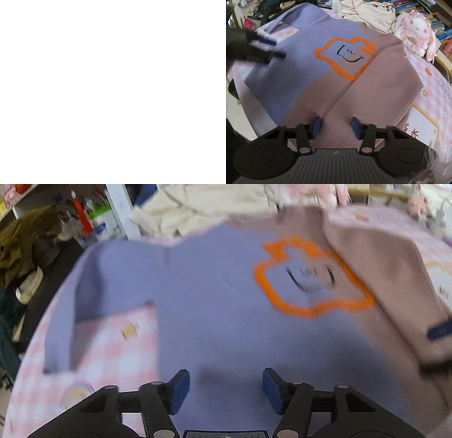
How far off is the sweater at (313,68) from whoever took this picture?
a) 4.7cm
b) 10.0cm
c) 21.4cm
c
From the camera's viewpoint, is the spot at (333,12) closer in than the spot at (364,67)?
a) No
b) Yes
a
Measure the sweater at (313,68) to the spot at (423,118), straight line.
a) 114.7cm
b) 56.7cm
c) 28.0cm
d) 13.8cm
c
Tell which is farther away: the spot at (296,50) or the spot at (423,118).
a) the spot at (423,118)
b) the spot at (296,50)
b
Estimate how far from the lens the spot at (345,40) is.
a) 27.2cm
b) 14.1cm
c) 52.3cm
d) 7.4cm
a
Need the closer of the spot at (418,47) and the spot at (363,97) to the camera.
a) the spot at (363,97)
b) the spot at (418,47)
a
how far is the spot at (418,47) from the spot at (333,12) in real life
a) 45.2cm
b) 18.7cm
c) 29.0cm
a
